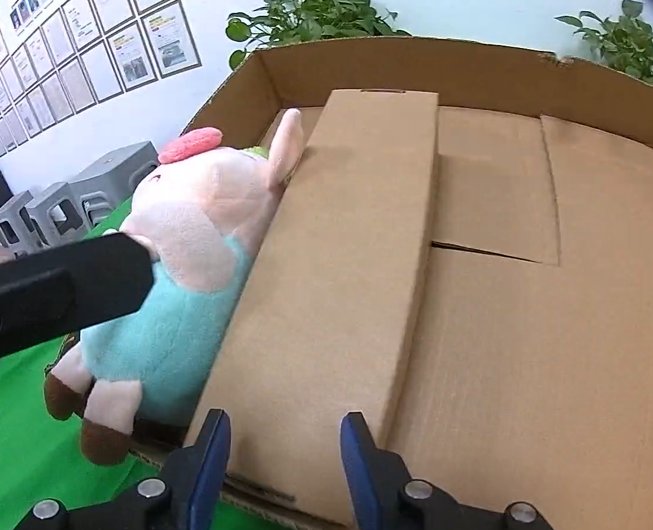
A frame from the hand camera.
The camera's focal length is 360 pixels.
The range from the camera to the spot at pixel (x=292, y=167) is 197 millimetres.
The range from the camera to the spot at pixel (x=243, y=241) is 177 millimetres.
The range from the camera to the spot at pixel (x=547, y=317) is 178 millimetres.
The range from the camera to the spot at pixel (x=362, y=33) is 784 millimetres.
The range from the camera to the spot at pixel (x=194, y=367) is 152 millimetres.
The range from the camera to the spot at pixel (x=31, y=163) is 1784 millimetres.
